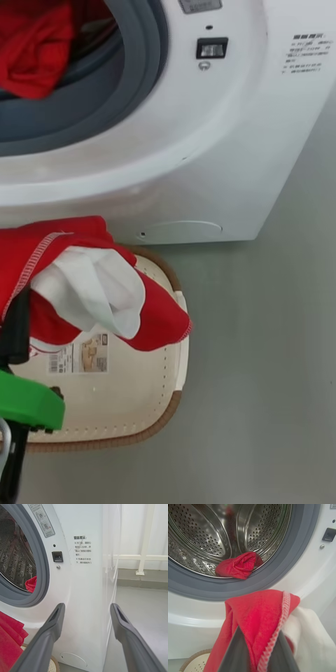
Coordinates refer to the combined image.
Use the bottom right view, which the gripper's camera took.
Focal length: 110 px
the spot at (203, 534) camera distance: 473 mm.
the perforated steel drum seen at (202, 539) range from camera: 482 mm.
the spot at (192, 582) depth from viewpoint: 257 mm.
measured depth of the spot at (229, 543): 503 mm.
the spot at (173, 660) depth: 410 mm.
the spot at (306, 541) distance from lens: 196 mm.
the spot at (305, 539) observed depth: 194 mm.
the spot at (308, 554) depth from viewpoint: 216 mm.
